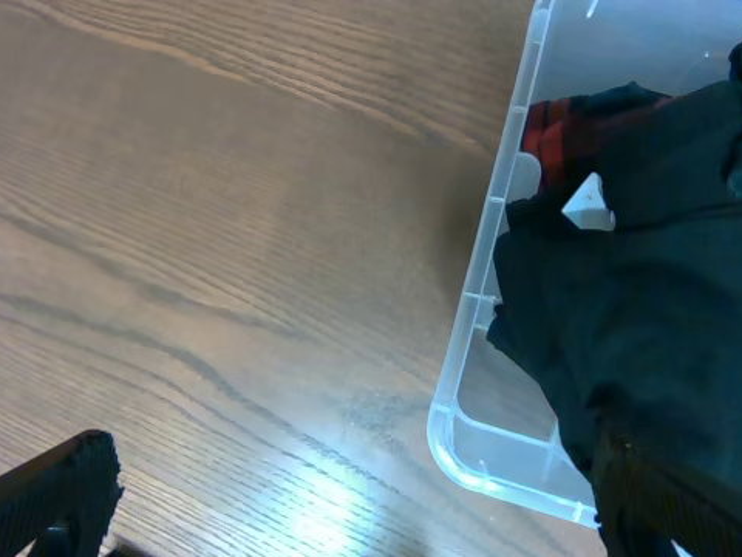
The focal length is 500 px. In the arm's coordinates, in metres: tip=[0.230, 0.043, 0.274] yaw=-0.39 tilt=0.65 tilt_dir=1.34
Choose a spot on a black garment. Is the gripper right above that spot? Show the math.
Black garment: at (682, 308)
Going straight down, the gripper lands at: (390, 395)
Gap right in the image ≈ 0.137 m
Gap up in the image ≈ 0.045 m
Image right, in the arm's axes = (cos(yaw), sin(yaw)) = (cos(-0.39), sin(-0.39)) = (0.925, -0.380)
Image up, in the arm's axes = (-sin(yaw), cos(yaw)) = (0.380, 0.925)
Move = gap right × image right + gap up × image up = 0.137 × (0.925, -0.380) + 0.045 × (0.380, 0.925) = (0.144, -0.010) m
New position = tip + move = (0.230, 0.043) + (0.144, -0.010) = (0.374, 0.033) m
Length of the move = √(0.144² + (-0.010)²) = 0.144 m
Lined up (within 0.02 m)? 0.144 ≥ 0.02, so no
